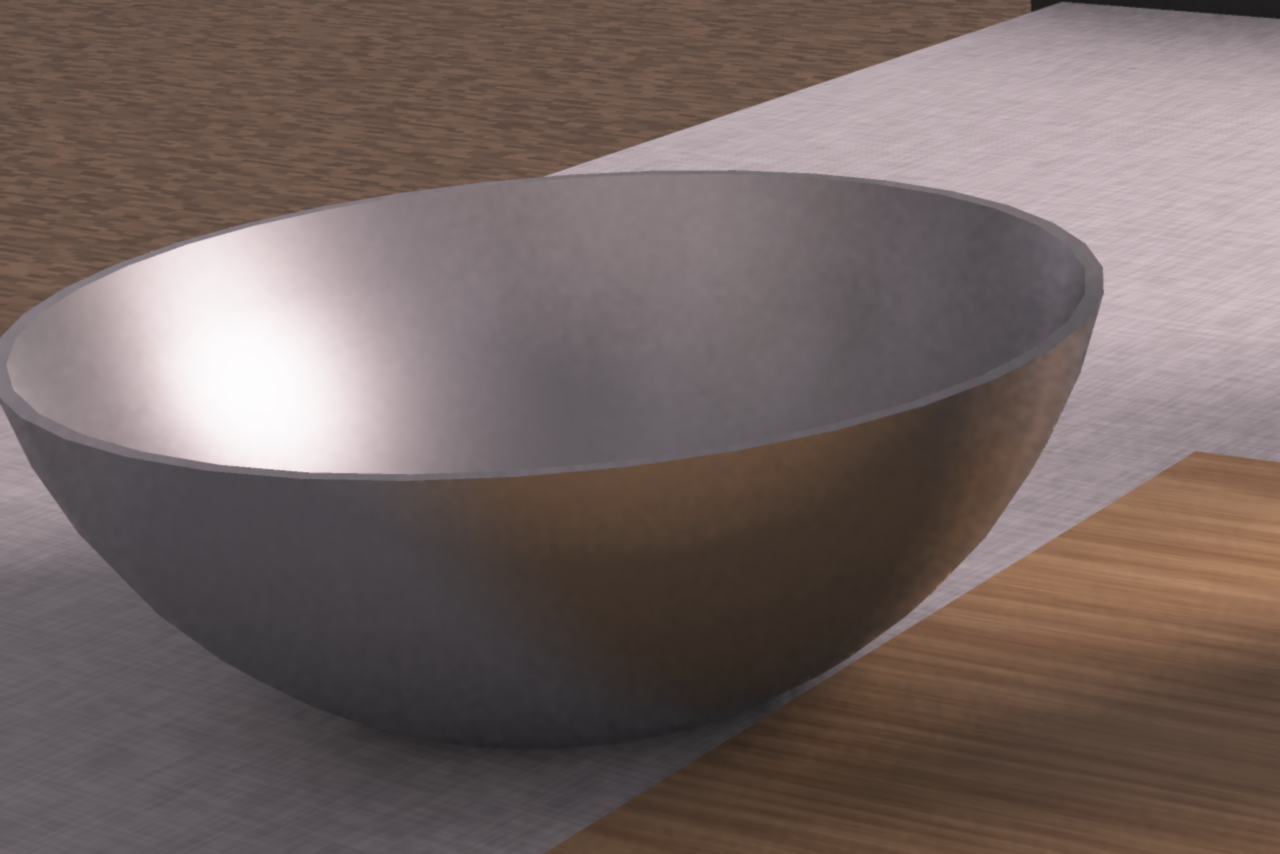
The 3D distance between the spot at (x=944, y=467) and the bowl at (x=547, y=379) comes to 15 centimeters.
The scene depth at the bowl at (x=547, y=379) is 70 centimeters.
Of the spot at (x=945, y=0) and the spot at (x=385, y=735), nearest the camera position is the spot at (x=385, y=735).
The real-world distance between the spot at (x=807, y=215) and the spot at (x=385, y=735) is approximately 14 centimeters.
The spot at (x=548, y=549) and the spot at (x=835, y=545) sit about 5 centimeters from each other.
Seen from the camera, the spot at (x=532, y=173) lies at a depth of 407 centimeters.
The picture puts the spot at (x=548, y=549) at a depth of 54 centimeters.
